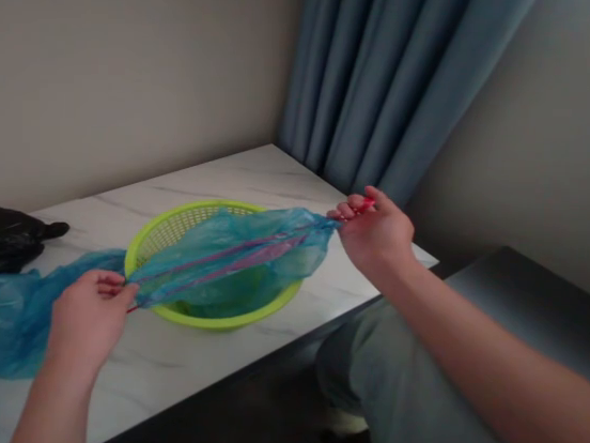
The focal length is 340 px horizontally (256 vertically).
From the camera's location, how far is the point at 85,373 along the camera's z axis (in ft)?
0.95

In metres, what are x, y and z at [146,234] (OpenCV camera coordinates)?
(-0.230, 0.027, 0.495)

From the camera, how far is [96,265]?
2.046 ft

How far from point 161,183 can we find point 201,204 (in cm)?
35.8

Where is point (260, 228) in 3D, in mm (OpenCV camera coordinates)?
(-54, 12, 495)

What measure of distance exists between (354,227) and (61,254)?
2.015 ft

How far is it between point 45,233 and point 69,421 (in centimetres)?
50.4

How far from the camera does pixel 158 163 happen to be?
75.9cm

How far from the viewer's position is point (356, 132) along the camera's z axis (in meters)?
0.76

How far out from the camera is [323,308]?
693 millimetres

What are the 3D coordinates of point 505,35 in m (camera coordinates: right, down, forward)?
(0.279, -0.335, 0.471)

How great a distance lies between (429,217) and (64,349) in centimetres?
74.8

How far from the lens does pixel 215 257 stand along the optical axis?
1.403 feet

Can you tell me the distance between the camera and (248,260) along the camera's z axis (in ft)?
1.38

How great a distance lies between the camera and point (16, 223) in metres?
0.58

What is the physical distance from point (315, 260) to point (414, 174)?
1.409ft

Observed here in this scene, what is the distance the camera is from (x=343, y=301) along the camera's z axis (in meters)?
0.70

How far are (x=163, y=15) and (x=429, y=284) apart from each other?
31.28 inches
